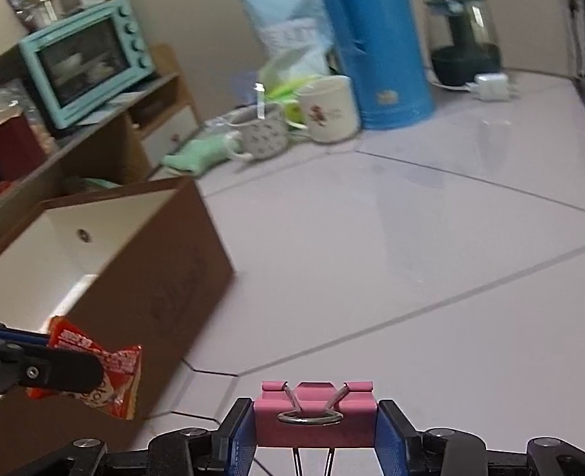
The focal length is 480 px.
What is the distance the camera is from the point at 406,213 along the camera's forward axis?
1.658ft

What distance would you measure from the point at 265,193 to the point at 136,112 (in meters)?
0.992

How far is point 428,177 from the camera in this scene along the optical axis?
55.3 cm

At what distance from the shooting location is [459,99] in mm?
739

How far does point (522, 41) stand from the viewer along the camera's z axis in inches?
43.99

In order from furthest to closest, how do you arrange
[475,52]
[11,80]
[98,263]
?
[11,80] > [475,52] > [98,263]

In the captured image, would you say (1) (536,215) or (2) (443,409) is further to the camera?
(1) (536,215)

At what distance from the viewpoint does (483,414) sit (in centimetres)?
28.3

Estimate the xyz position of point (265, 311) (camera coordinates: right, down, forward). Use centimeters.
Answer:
(-2.5, 6.6, 43.7)

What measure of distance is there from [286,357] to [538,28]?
116.0 cm

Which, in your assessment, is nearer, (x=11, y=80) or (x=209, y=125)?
(x=209, y=125)

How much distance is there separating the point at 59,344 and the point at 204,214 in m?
0.258

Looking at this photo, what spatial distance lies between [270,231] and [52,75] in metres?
1.013

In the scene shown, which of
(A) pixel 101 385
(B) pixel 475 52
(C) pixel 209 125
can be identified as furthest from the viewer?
(C) pixel 209 125

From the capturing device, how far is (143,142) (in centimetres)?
140.0

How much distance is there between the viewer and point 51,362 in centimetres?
17.6

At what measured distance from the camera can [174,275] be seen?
0.409 m

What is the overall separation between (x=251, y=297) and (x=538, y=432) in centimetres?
28.7

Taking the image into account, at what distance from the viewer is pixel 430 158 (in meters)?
0.595

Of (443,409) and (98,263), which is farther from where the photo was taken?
(98,263)

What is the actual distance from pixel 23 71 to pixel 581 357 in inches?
53.99

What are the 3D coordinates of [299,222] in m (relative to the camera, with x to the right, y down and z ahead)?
(0.008, -0.017, 0.549)

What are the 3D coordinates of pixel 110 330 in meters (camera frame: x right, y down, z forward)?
(-0.135, 0.066, 0.337)
